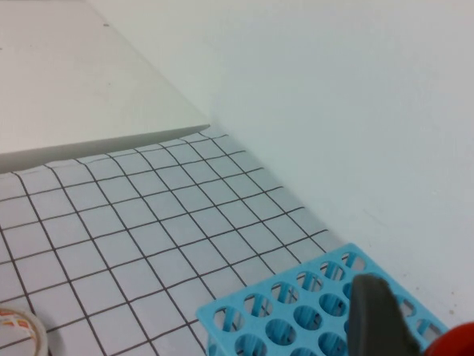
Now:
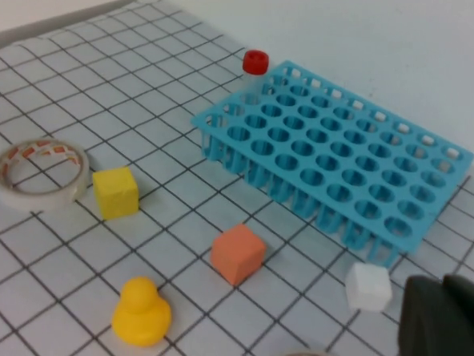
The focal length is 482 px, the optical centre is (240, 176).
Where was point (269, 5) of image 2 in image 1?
[339, 167]
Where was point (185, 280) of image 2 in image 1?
out of view
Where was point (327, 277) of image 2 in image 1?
out of view
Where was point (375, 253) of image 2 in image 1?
out of view
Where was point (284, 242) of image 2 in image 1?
out of view
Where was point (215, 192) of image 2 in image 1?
out of view
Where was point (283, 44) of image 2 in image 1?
[350, 215]
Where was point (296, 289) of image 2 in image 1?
out of view
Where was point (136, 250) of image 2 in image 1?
out of view
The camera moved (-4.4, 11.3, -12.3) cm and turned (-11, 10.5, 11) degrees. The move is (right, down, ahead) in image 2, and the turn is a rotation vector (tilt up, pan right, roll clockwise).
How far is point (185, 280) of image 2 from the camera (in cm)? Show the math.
Match in image 1: out of view, so can't triangulate
Estimated depth ≈ 43.1 cm
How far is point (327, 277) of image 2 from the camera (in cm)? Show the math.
Match in image 1: out of view, so can't triangulate
Estimated depth ≈ 46.0 cm
